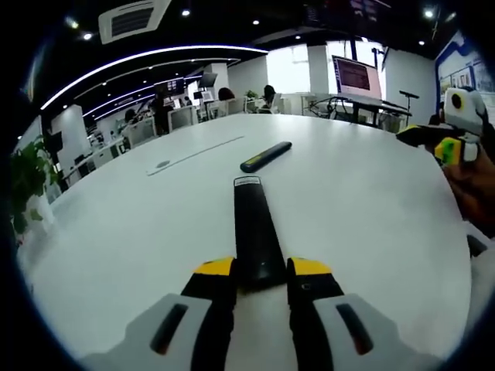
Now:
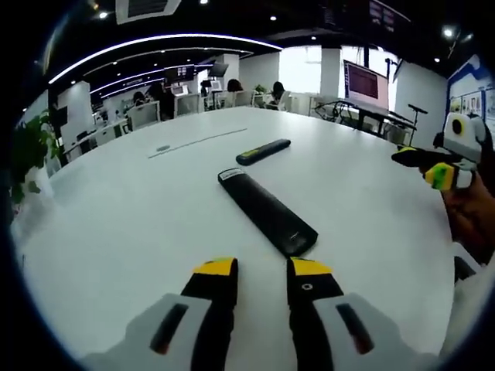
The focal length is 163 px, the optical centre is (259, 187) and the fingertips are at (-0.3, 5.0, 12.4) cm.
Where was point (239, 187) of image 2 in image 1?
[242, 194]
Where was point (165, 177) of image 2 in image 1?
[167, 193]
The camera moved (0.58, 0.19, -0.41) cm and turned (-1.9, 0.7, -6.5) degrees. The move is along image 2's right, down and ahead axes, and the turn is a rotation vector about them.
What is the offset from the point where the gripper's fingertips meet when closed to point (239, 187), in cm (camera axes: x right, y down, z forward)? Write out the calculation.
Match in image 1: (242, 194)
Lens distortion: small
With the camera's turn undone = (242, 194) rotated by (1.9, -0.7, 6.5) degrees = (240, 187)
Parallax in x = 240 - 239 = 1 px, too small to triangulate
Depth by eye ~ 18.9 cm
Right of the camera = (x - centre x) * depth / focal length = (239 - 259) * 18.9 / 163 = -2.3 cm
Down from the camera = (y - centre y) * depth / focal length = (187 - 187) * 18.9 / 163 = 0.0 cm
From the fingertips = (right, down, depth) - fingertips = (-2.3, 0.0, 18.9) - (-0.3, 5.0, 12.4) = (-2.0, -5.0, 6.5) cm
Would closing now pinch that exact spot? no
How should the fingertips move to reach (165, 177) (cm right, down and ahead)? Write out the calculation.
Match in image 1: (167, 193)
Lens distortion: too large to triangulate
Depth by eye ~ 23.7 cm
Right of the camera ~ -15.6 cm
Down from the camera ~ -1.7 cm
From the fingertips = (right, down, depth) - fingertips = (-15.6, -1.7, 23.7) - (-0.3, 5.0, 12.4) = (-15.3, -6.7, 11.3) cm
Would closing now pinch that exact spot? no
